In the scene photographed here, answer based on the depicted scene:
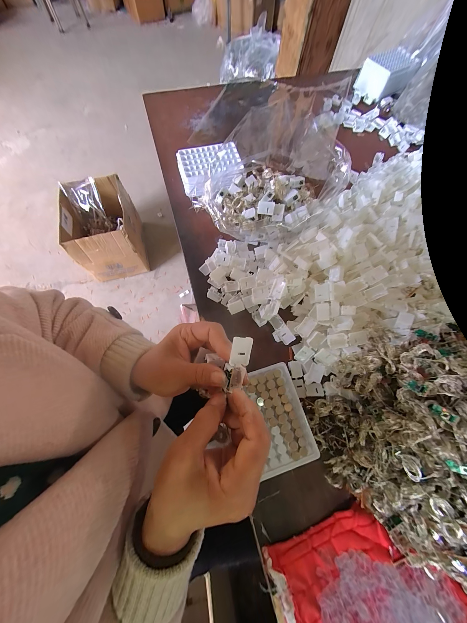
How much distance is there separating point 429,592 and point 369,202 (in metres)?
0.538

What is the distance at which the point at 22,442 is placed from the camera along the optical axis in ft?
0.504

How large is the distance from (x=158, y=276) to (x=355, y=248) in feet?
3.463

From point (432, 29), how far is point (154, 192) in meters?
1.367

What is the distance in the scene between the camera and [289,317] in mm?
348

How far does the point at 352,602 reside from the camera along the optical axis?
23.9 cm

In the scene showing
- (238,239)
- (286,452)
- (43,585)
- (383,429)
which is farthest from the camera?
(238,239)

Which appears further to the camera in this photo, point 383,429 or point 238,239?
point 238,239

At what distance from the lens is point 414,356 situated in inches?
9.35

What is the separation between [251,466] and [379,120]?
0.811 metres

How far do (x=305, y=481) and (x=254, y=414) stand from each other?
0.665 ft

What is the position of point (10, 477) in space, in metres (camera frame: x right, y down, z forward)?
(-0.177, 0.131, 0.166)

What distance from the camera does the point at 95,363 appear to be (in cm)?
25.2

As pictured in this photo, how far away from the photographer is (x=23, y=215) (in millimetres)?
1255

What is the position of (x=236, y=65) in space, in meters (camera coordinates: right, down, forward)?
(0.021, -1.639, 1.392)

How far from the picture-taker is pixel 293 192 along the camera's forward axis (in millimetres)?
368

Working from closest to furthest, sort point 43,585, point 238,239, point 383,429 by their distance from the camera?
point 43,585 < point 383,429 < point 238,239

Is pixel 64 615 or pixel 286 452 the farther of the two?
pixel 286 452

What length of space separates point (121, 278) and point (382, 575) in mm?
1300

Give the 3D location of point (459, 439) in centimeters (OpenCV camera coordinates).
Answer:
(21.4, 12.1, 19.7)

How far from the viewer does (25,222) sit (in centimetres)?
124.7

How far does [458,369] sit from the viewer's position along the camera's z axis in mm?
210

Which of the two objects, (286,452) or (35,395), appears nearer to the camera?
(35,395)
